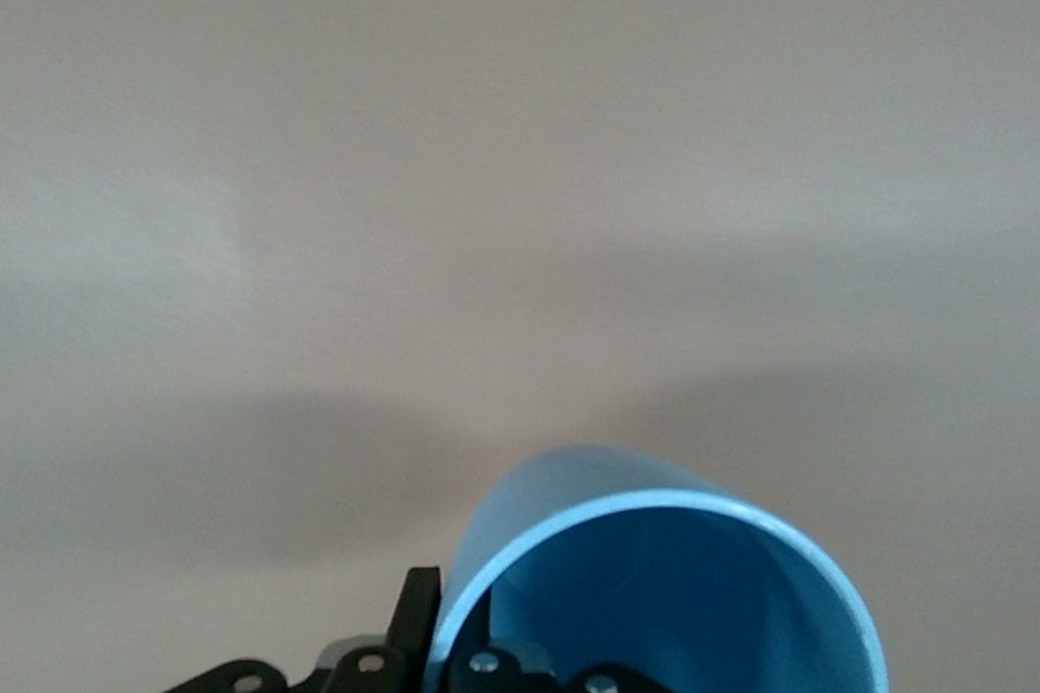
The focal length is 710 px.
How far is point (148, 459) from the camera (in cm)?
30.6
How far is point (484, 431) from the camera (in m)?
0.31
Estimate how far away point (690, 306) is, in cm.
30.9
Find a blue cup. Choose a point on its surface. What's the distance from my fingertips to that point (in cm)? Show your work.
Where the fingertips would meet: pixel (445, 638), depth ~ 16.4 cm
Blue cup: pixel (611, 555), depth ~ 22.7 cm
Ahead = object depth - fingertip depth = 22.7 - 16.4 = 6.3 cm
Right of the fingertips ~ 5.0 cm
Down from the fingertips ~ -0.3 cm
Distance = sqrt(ahead**2 + right**2 + down**2) = sqrt(6.3**2 + 5.0**2 + (-0.3)**2) = 8.0 cm
